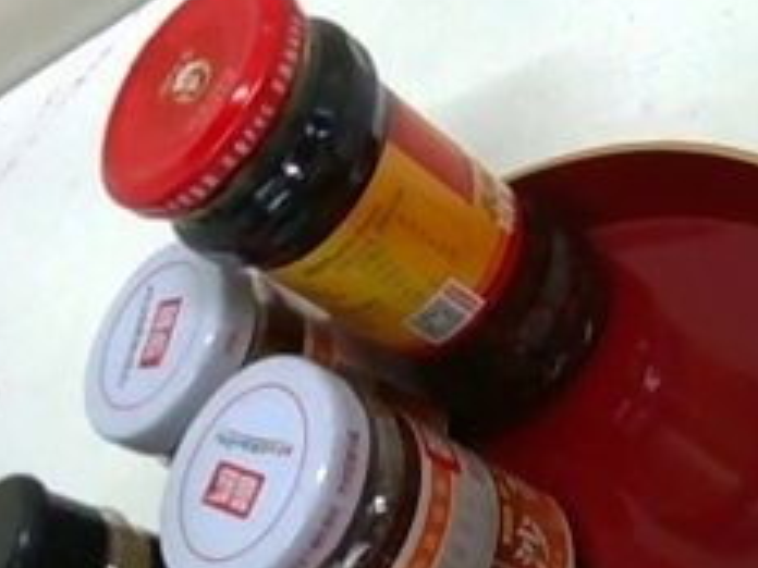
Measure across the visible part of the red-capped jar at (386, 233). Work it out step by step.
True size ≈ 14.2 cm
Opposite edges: (145, 50), (571, 374)
Size in the image = √((571 − 145)² + (374 − 50)²) = 535 px
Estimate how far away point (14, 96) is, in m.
0.762
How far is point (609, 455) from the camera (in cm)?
36.3
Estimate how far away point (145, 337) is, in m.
0.353
